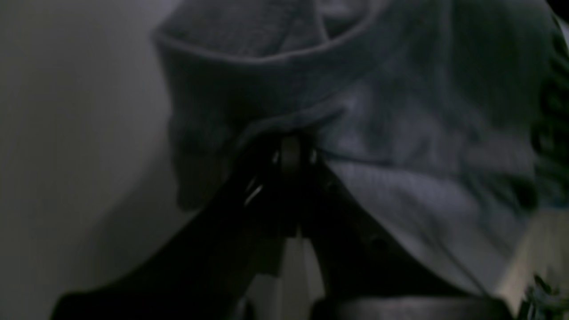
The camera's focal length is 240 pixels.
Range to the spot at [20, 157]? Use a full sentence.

The z-distance from the camera to the spot at [20, 157] is 7.5cm.

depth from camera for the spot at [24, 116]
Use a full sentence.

The distance between the camera and the spot at [24, 116] comes out to 7.6cm.

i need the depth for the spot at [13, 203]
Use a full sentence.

The camera is separated from the spot at [13, 203] by 7.4cm.

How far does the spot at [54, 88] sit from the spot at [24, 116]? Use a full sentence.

The distance from the spot at [24, 116] to the spot at [54, 88] is 1.3cm.

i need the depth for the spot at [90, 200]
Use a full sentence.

The distance from the camera to the spot at [90, 200] is 8.1cm.

